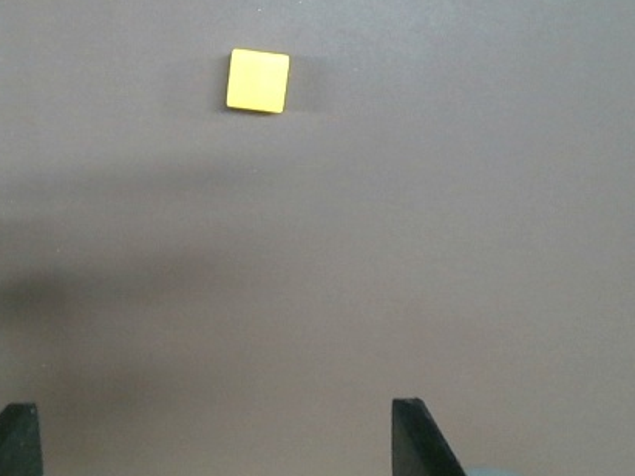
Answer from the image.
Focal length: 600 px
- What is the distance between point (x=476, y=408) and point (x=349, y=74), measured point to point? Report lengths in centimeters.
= 37.7
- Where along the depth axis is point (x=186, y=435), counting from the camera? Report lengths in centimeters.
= 65.1
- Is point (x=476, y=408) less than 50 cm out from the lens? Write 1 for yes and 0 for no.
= 0
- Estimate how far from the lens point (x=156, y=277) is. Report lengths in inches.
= 23.7
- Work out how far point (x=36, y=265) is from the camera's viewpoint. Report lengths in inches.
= 23.1
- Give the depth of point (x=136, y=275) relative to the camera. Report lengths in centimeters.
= 59.9
